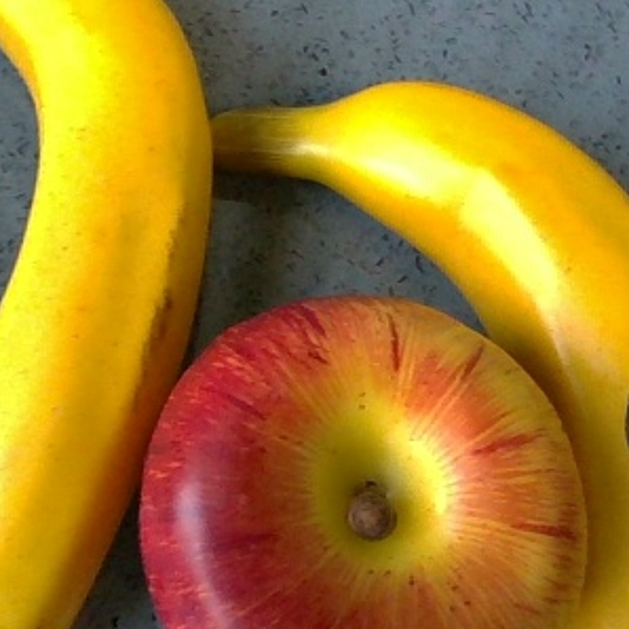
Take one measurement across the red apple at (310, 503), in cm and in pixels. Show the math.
Physical size ≈ 6.7 cm
Endpoints: (142, 503), (583, 503)
Size in pixels = 583 - 142 = 441 px
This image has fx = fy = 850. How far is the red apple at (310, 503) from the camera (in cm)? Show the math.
Depth = focal length * physical size / size in pixels = 850 * 6.7 / 441 = 12.9 cm
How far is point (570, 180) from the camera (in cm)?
17.7
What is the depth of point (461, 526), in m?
0.12
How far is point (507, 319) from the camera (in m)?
0.18
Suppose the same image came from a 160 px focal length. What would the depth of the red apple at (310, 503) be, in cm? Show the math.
Depth = focal length * physical size / size in pixels = 160 * 6.7 / 441 = 2.4 cm
